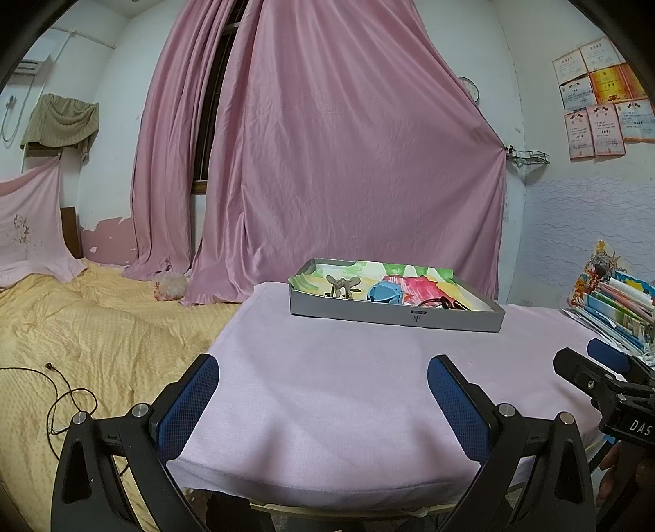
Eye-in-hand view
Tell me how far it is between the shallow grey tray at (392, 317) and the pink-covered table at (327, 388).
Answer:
Approximately 17 cm.
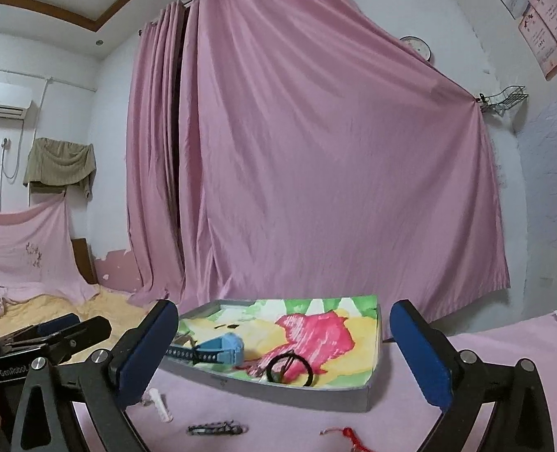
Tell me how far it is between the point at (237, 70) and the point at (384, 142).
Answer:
Approximately 91 cm.
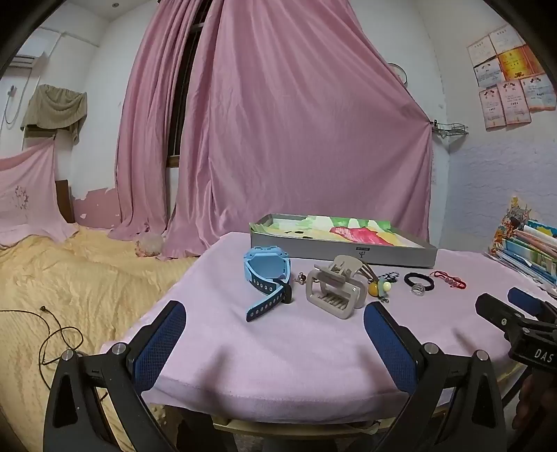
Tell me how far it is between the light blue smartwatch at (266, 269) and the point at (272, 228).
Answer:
Approximately 26 cm.
